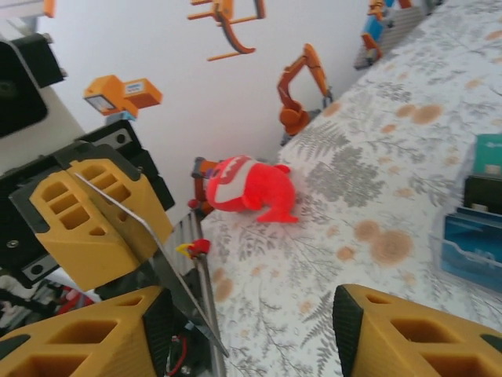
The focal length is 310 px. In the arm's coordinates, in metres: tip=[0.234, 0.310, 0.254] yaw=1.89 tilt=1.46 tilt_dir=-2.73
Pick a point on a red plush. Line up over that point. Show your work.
Red plush: at (251, 188)
Spot straight below the gripper: below the picture
Gap right in the picture: about -0.139 m
Gap up in the picture: about 0.373 m
Picture right, in the arm's axes = (cos(yaw), sin(yaw)) = (cos(1.89), sin(1.89)) = (-0.314, 0.949)
Picture up, in the arm's axes = (-sin(yaw), cos(yaw)) = (-0.949, -0.314)
Move = gap right * picture right + gap up * picture up = -0.139 * (-0.314, 0.949) + 0.373 * (-0.949, -0.314) = (-0.310, -0.249) m
New position = tip + move = (0.234, 0.310) + (-0.310, -0.249) = (-0.076, 0.061) m
Length of the move = sqrt((-0.310)^2 + (-0.249)^2) = 0.398 m
Lined up before moving (within 0.02 m)? 0.398 >= 0.02, so no
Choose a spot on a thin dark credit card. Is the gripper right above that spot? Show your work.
Thin dark credit card: at (132, 228)
Spot straight below the gripper: below the picture
Gap right in the picture: about -0.043 m
Gap up in the picture: about 0.038 m
Picture right, in the arm's axes = (cos(yaw), sin(yaw)) = (cos(1.89), sin(1.89)) = (-0.314, 0.949)
Picture up, in the arm's axes = (-sin(yaw), cos(yaw)) = (-0.949, -0.314)
Move = gap right * picture right + gap up * picture up = -0.043 * (-0.314, 0.949) + 0.038 * (-0.949, -0.314) = (-0.023, -0.053) m
New position = tip + move = (0.234, 0.310) + (-0.023, -0.053) = (0.211, 0.257) m
Length of the move = sqrt((-0.023)^2 + (-0.053)^2) = 0.058 m
Lined up (within 0.02 m)? 0.058 >= 0.02, so no
